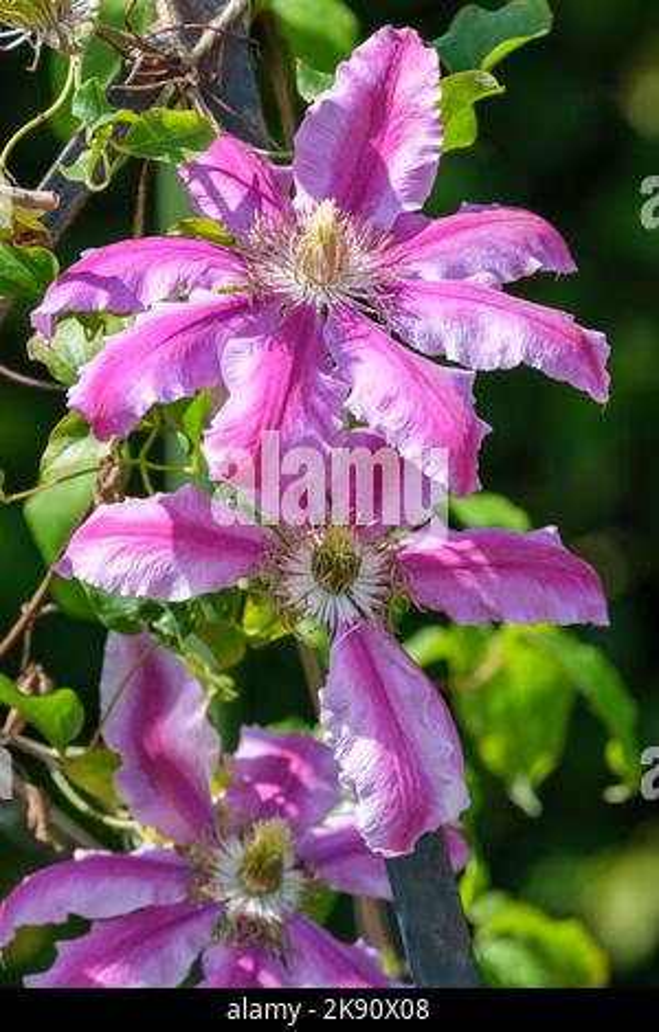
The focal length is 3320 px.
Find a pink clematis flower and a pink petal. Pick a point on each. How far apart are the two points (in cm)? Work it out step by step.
Pink clematis flower: at (330, 286), depth ≈ 92.9 cm
Pink petal: at (392, 741), depth ≈ 89.2 cm
Gap in the image plane ≈ 12.6 cm
Depth gap = 92.9 - 89.2 = 3.7 cm
Distance = √(gap in the image plane² + depth gap²) = √(12.6² + 3.7²) = 13.1 cm
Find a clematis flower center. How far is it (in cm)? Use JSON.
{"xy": [319, 258], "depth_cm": 92.2}
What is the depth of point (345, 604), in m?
0.934
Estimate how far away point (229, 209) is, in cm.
92.6
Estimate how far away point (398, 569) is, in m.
0.946
